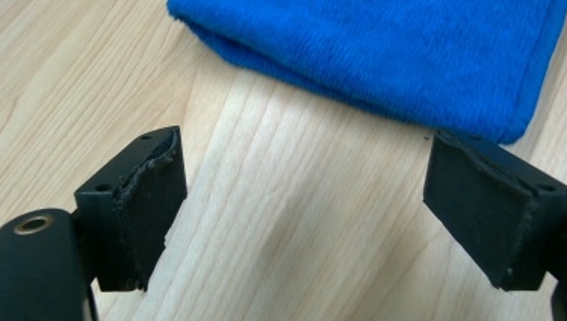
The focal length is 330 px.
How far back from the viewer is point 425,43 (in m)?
0.133

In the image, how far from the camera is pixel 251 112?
0.505 feet

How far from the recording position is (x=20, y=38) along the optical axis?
209 mm

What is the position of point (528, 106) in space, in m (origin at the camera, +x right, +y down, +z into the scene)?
(0.087, -0.019, 0.115)

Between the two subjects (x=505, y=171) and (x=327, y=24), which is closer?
(x=505, y=171)

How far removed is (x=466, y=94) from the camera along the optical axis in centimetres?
11.9

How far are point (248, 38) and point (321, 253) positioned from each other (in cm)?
9.8

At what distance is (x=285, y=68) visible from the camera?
0.153 meters

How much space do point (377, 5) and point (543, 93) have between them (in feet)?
0.251

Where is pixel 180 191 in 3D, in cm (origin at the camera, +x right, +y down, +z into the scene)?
(-3.0, 0.9, 9.6)

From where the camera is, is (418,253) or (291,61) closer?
(418,253)

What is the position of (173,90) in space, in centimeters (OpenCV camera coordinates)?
(-5.7, -3.6, 16.8)

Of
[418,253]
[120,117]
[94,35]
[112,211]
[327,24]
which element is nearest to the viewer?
[112,211]

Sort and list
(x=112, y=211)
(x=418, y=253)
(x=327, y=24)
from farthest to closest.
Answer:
(x=327, y=24) > (x=418, y=253) > (x=112, y=211)

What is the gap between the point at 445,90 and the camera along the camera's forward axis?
122 millimetres

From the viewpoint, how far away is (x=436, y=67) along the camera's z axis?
0.128m

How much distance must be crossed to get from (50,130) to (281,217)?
13.7 centimetres

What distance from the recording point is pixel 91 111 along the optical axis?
0.572ft

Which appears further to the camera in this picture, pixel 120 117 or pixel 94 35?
pixel 94 35

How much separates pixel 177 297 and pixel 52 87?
0.475 feet

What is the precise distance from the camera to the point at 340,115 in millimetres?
144

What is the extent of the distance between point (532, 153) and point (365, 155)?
6.2 cm

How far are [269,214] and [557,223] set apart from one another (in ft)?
0.303
